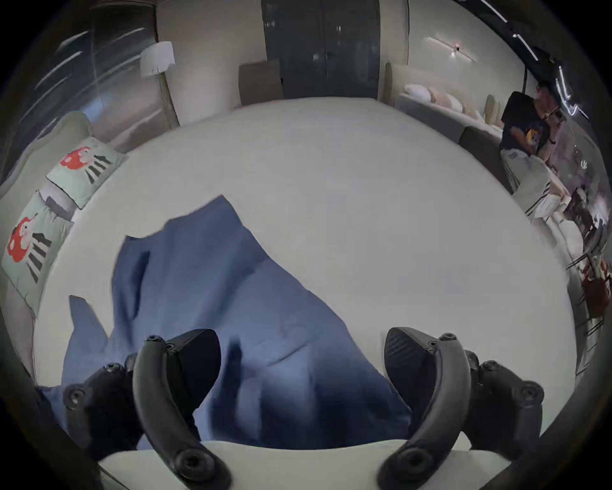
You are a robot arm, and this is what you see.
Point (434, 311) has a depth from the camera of 11.8 cm.
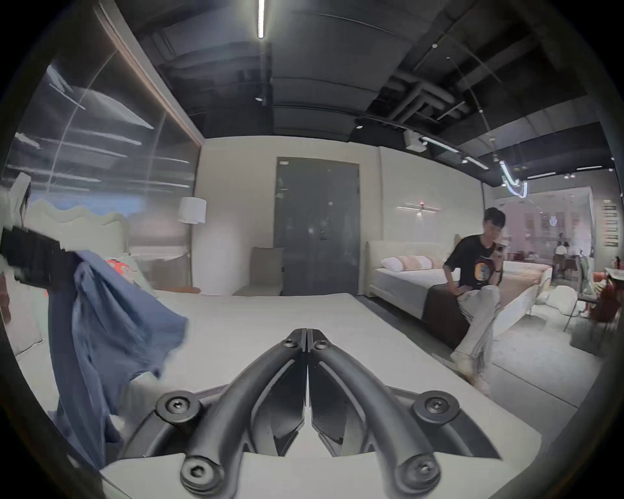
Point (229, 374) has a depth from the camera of 44.1 cm.
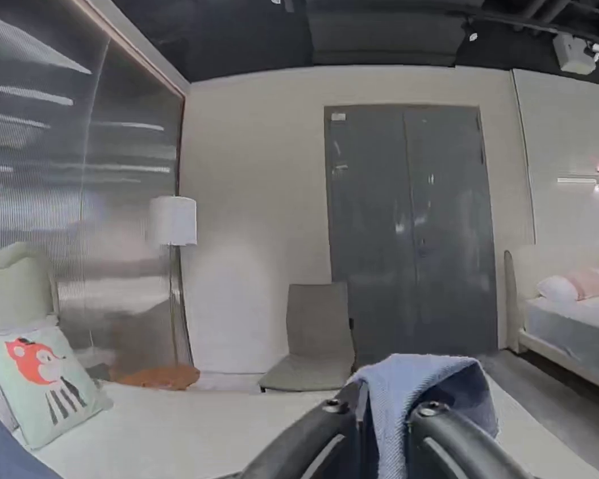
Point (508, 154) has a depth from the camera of 244.9 cm.
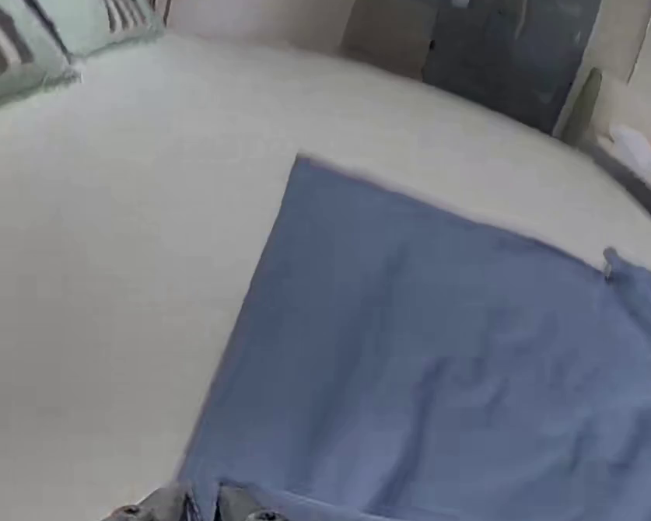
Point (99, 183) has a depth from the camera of 35.1 cm.
